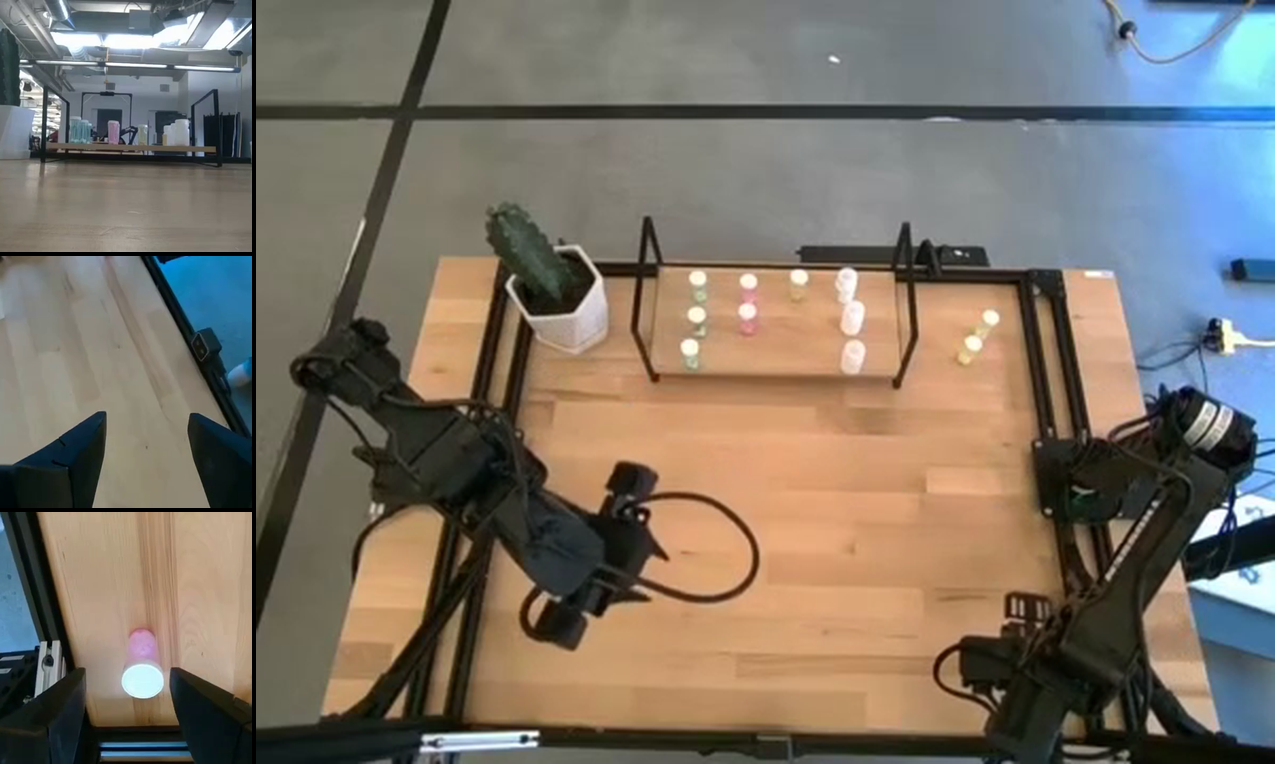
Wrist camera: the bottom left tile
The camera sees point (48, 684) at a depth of 19.8 centimetres.
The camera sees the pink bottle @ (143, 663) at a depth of 14.1 centimetres.
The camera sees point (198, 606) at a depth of 18.2 centimetres.
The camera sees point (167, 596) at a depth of 18.1 centimetres.
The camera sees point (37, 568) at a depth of 17.7 centimetres.
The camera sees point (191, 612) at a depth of 18.5 centimetres.
